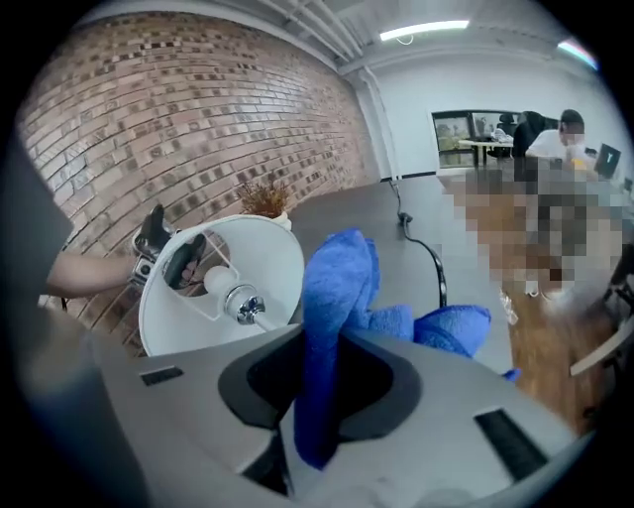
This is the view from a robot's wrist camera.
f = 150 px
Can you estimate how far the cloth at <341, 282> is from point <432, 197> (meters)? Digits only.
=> 0.543
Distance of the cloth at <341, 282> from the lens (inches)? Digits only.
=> 4.0
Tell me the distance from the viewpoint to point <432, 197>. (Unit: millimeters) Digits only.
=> 426
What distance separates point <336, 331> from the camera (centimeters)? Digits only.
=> 9.4
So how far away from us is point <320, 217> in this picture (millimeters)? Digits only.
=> 629
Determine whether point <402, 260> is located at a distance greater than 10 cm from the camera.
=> yes
